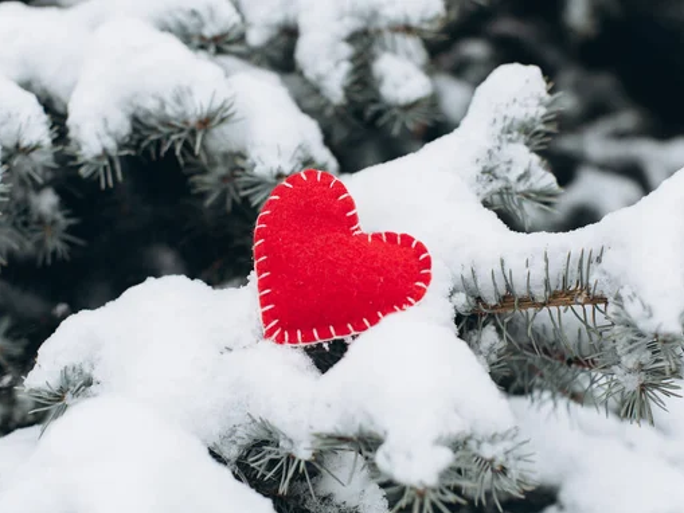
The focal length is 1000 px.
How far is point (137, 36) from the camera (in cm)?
49.3
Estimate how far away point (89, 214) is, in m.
0.57
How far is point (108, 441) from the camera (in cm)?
39.6
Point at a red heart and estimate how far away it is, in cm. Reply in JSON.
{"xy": [329, 263], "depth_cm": 42.1}
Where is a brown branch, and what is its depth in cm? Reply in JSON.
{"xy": [535, 304], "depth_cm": 42.5}
